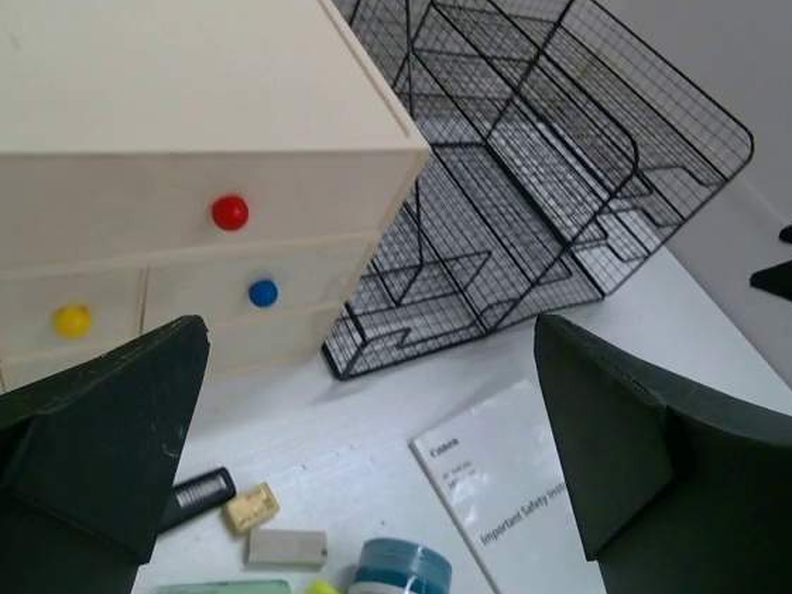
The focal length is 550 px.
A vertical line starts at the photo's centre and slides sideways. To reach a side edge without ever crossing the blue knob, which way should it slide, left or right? Right.
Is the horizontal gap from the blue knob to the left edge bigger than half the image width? No.
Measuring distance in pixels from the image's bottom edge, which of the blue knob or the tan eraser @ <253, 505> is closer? The tan eraser.
